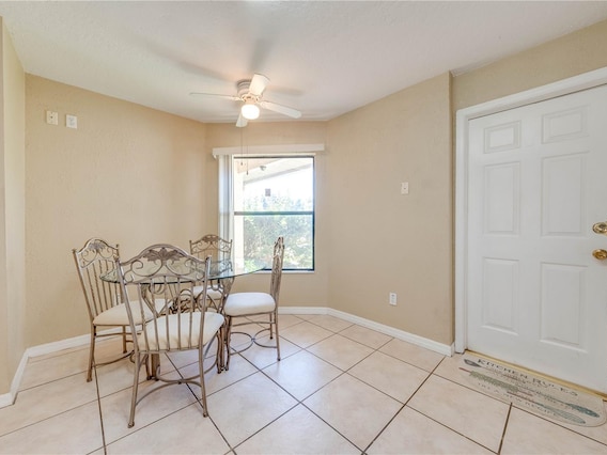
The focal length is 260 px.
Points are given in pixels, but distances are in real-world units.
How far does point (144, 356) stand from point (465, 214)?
2709 mm

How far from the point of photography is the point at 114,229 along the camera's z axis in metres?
2.61

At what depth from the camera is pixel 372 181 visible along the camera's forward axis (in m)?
2.70

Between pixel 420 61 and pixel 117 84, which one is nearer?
pixel 420 61

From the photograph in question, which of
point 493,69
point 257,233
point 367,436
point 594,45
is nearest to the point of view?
point 367,436

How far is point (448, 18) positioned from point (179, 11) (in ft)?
5.37

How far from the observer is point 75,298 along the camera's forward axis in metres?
2.40

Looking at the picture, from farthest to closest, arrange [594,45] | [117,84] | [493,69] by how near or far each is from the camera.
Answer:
[117,84] > [493,69] > [594,45]

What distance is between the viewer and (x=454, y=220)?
220 centimetres

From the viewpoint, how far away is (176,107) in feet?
9.31

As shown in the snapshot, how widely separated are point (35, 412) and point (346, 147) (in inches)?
127

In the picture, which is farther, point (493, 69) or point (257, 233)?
point (257, 233)

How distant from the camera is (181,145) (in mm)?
3097

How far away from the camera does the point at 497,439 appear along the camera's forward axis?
1.32 meters

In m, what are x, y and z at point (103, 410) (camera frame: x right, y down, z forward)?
(-1.22, 1.11, 1.56)

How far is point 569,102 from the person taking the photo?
174 cm

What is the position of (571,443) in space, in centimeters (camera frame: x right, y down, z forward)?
(136, 110, 129)

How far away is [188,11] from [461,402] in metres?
2.91

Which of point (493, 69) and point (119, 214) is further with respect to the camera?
point (119, 214)

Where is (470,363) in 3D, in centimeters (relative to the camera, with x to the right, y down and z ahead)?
(133, 108, 202)

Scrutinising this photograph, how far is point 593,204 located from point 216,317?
2.62m

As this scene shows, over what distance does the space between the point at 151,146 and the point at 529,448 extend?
3.81 m

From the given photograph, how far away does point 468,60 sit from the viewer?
1987mm
